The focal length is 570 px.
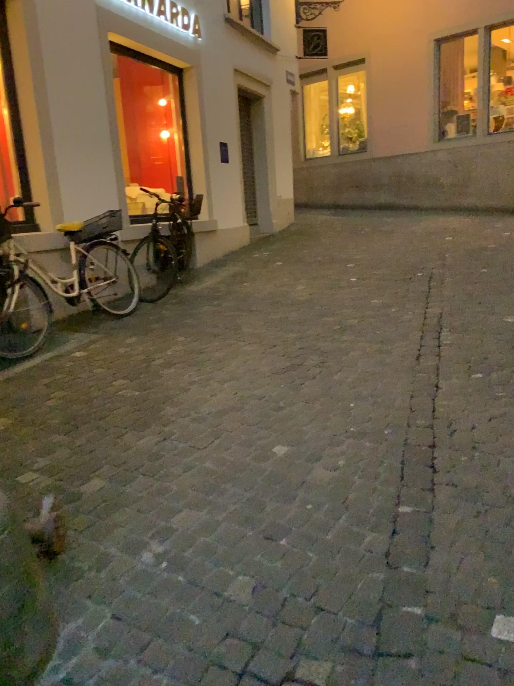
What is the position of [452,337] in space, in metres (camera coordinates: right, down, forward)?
(1.43, 0.02, 4.13)

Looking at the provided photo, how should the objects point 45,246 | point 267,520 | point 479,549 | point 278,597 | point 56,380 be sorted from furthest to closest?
point 45,246 → point 56,380 → point 267,520 → point 479,549 → point 278,597

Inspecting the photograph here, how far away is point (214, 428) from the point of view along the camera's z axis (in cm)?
299

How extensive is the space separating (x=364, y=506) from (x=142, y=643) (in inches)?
39.4

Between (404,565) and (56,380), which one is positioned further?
(56,380)

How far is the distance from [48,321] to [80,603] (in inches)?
130

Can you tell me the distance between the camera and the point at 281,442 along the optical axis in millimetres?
2816

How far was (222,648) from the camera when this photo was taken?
5.43 feet

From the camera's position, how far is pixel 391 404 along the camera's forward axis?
3148mm

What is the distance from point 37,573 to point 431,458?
1.71m

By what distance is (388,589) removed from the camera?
1847 millimetres

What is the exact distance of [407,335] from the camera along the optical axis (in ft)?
14.0

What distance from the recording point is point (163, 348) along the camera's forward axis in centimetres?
425

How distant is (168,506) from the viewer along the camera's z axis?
7.68ft

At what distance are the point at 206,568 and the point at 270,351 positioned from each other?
2.24m

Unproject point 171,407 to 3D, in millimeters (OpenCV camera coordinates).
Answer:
(-486, 413, 3266)

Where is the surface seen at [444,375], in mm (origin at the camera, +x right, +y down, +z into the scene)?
(1153, 242, 3471)

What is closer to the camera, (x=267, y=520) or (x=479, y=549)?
(x=479, y=549)

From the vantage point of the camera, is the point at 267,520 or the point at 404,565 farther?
the point at 267,520

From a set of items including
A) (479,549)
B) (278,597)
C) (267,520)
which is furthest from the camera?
(267,520)

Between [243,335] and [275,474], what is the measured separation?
6.64 ft

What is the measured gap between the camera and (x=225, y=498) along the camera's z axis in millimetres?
2377

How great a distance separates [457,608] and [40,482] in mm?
1775
